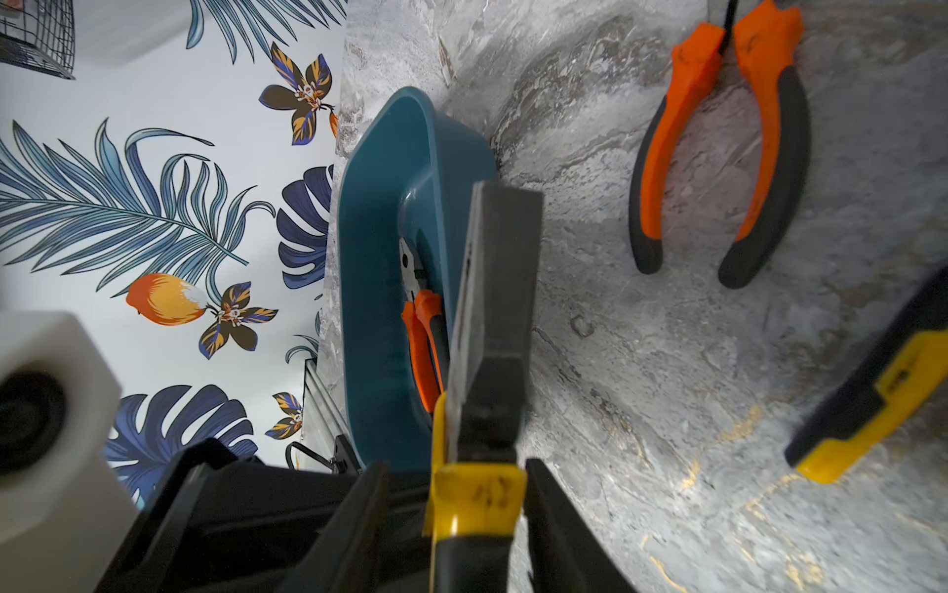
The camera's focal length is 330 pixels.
<question>In camera terms, does the TCP go up or down to point at the long-nosed pliers @ 771,143?</question>
<answer>up</answer>
<question>The long-nosed pliers @ 771,143 is on the left or the right of the end effector?</question>
<answer>right</answer>
<question>Distance of the orange pliers @ 418,338 from the lens (cm)? Leave out the unit.</question>
<answer>29.6</answer>
